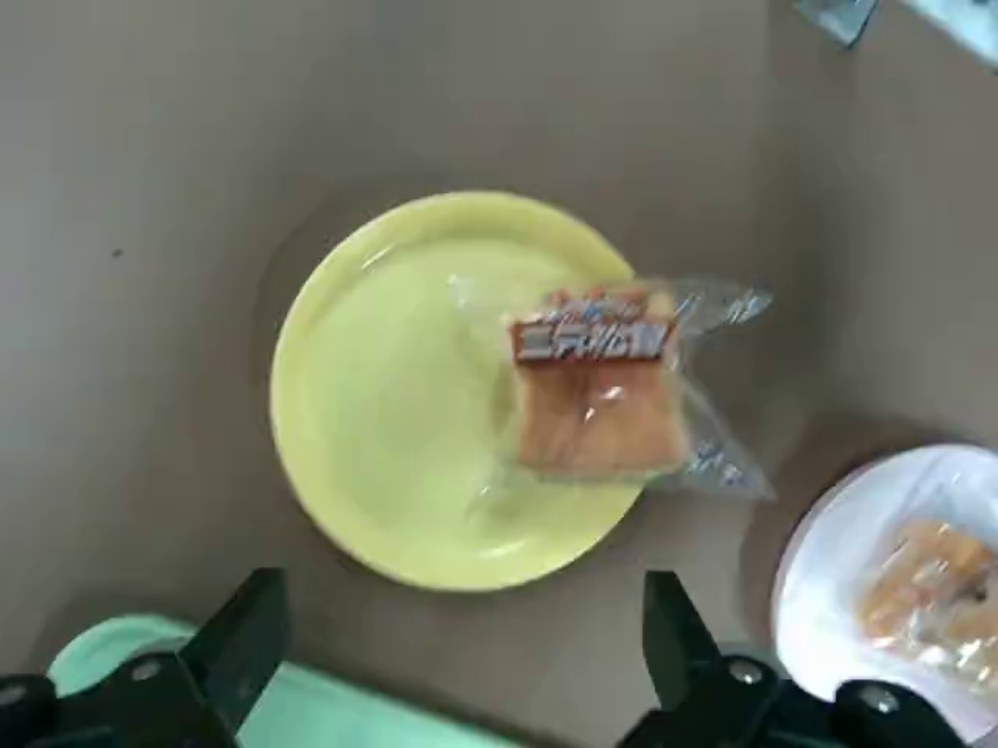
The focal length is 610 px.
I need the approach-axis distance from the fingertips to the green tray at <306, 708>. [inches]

Around 5.0 in forward.

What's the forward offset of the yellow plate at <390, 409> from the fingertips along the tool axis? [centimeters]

Looks like 13.6 cm.

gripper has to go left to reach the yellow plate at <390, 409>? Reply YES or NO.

YES

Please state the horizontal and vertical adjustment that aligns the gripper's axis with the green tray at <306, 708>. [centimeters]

You'd move 9.1 cm to the left and 12.9 cm down.

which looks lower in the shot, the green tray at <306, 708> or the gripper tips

The green tray at <306, 708> is lower in the shot.

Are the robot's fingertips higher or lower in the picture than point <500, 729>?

In the picture, the robot's fingertips appear higher than point <500, 729>.

